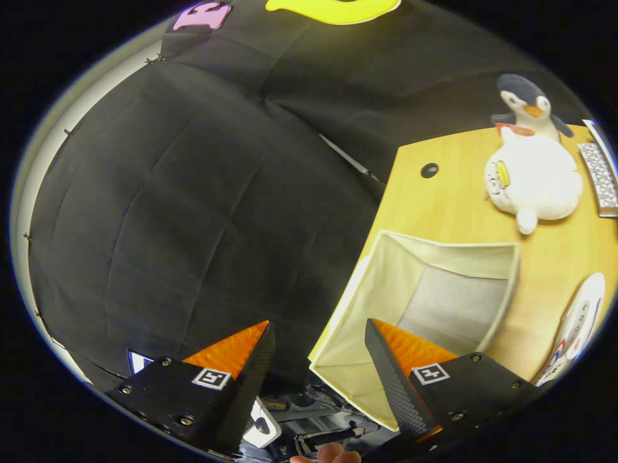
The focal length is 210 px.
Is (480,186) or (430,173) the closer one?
(480,186)

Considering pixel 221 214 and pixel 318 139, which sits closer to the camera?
pixel 221 214

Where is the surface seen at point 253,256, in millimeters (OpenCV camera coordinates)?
(-217, 110, 805)

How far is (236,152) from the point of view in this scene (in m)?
0.742

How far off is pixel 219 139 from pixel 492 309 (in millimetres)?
975

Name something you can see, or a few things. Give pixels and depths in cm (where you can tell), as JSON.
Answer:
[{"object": "white plush toy", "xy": [535, 180]}, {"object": "cream fabric storage box", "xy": [414, 290], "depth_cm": 34.1}, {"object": "white shoe", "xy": [575, 328]}, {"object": "wooden table", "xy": [454, 199], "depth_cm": 37.7}, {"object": "penguin plush", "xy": [527, 107]}, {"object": "keyboard", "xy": [604, 177]}]

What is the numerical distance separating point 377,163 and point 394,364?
0.974m

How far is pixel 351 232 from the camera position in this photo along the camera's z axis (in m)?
0.976

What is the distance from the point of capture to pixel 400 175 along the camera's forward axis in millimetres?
574

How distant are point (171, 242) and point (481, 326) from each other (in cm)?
90.4

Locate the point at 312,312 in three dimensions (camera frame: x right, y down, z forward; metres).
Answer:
(0.014, 0.434, 0.916)

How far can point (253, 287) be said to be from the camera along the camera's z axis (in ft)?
2.630

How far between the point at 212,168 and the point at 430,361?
0.849 metres

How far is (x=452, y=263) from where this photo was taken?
10.21 inches

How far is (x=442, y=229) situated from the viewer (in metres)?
0.376

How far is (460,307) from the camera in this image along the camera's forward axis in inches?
10.21

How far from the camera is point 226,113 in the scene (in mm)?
689

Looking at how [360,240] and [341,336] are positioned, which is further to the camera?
[360,240]
